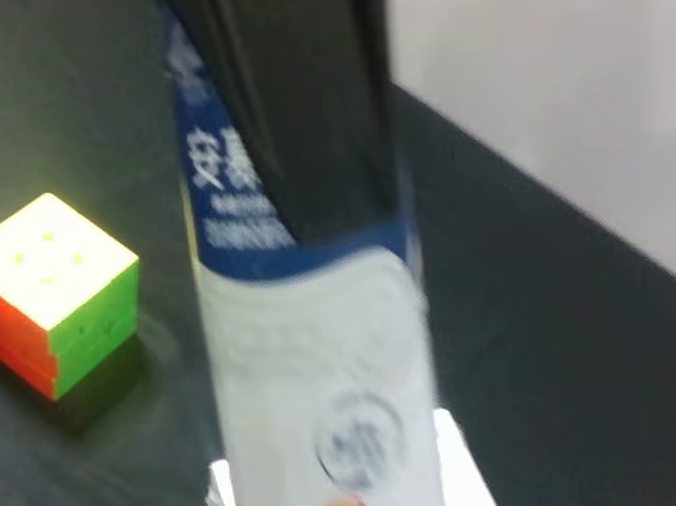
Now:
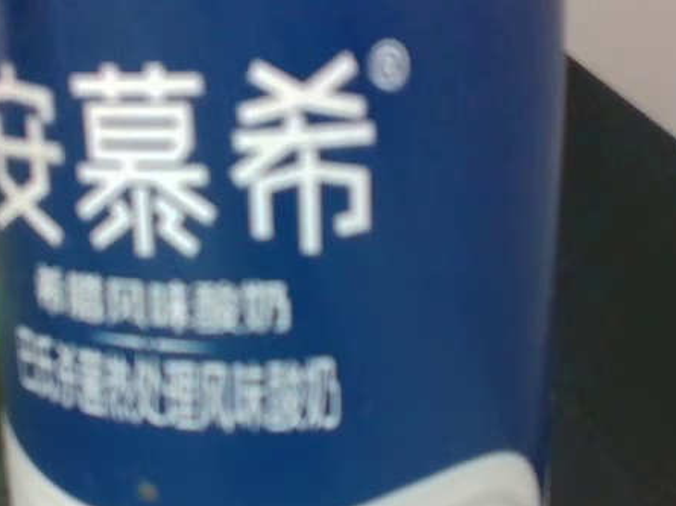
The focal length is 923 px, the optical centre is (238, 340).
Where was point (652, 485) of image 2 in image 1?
[590, 481]
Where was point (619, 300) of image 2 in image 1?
[564, 344]
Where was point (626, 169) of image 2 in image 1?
[570, 245]
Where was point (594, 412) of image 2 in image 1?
[544, 427]
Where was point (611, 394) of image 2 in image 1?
[557, 414]
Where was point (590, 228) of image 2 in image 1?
[540, 290]
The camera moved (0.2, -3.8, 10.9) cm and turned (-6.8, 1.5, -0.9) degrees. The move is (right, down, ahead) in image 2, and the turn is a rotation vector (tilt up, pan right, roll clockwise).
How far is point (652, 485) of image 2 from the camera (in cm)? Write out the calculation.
Same point in image 1: (590, 481)
Lens distortion: small
With the camera's turn undone = (590, 481) rotated by (6.8, -1.5, 0.9) degrees = (557, 375)
Parallax in y = 375 - 485 = -110 px
Pixels from centre = 375 - 340 = 35 px
Depth = (focal length × move down - pixels from centre × move ahead) / parallax = (923 × (-3.8) - 35 × 10.9) / (-110) = (-3507.4 - 381.5) / (-110) = -3888.9 / (-110) = 35.4 cm
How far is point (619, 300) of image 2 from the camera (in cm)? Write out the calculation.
Same point in image 1: (564, 344)
Lens distortion: small
With the camera's turn undone = (564, 344) rotated by (6.8, -1.5, 0.9) degrees = (540, 239)
Parallax in x = 540 - 619 = -79 px
Pixels from centre = 540 - 238 = 302 px
Depth = (focal length × move right - pixels from centre × move ahead) / parallax = (923 × 0.2 - 302 × 10.9) / (-79) = (184.6 - 3291.8) / (-79) = -3107.2 / (-79) = 39.3 cm
